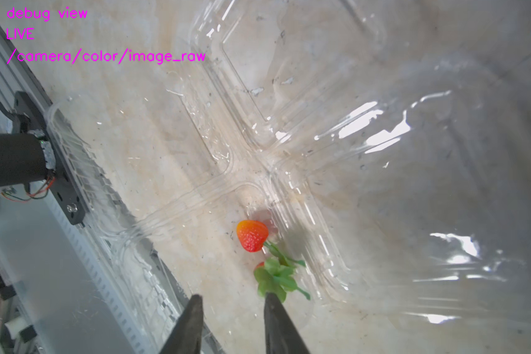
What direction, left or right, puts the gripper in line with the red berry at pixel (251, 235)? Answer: Right
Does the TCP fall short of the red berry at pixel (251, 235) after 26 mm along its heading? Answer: Yes
